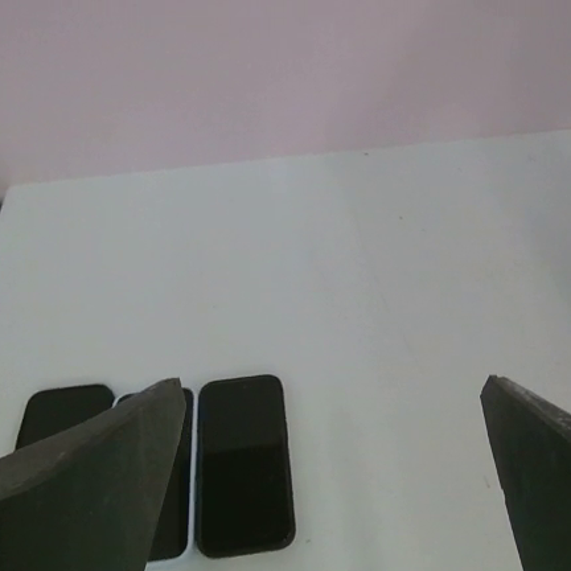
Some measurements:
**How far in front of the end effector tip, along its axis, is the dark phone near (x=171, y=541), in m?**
0.035

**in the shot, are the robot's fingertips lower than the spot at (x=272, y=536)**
no

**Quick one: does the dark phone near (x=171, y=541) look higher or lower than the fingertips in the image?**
lower

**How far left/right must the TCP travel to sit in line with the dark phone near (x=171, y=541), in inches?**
left 4.9

